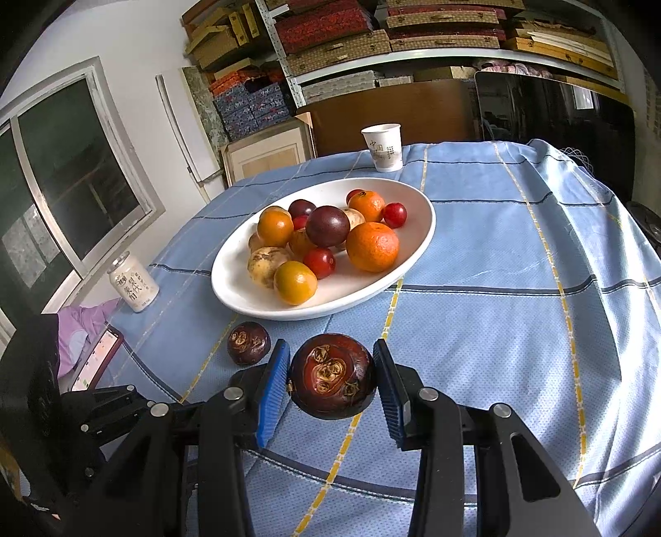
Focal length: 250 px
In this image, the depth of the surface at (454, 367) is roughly 154 mm.
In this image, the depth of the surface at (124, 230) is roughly 1033 mm.
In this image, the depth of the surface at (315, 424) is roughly 154 mm.
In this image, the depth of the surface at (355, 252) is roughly 218 mm.
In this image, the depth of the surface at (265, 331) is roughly 211 mm.
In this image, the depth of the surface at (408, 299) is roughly 210 mm.
